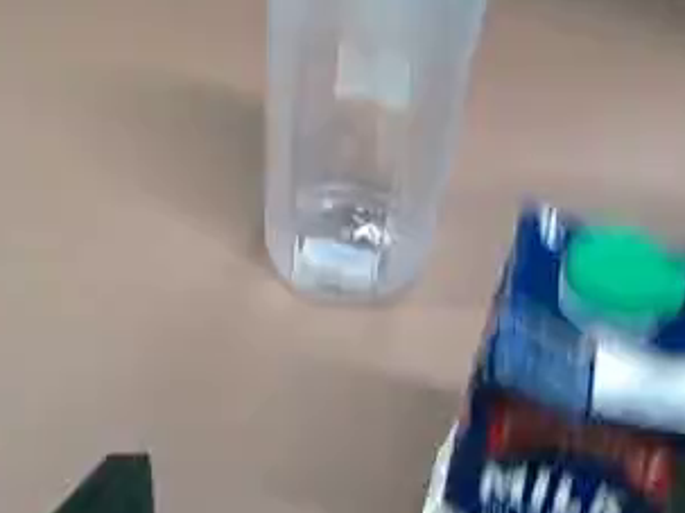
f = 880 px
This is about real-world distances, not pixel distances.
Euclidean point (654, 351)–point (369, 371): 22.2 cm
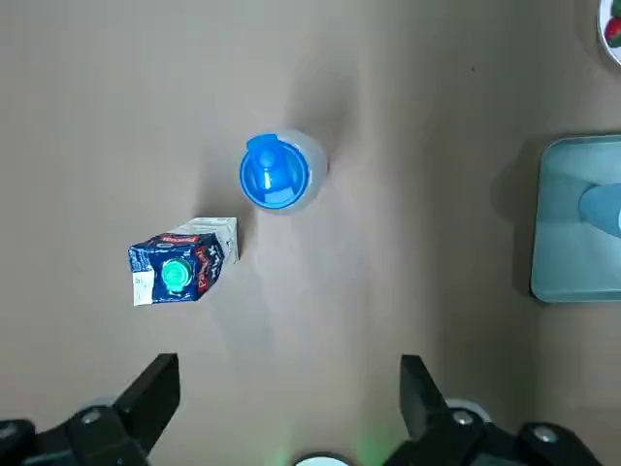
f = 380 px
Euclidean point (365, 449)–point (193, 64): 71.1 cm
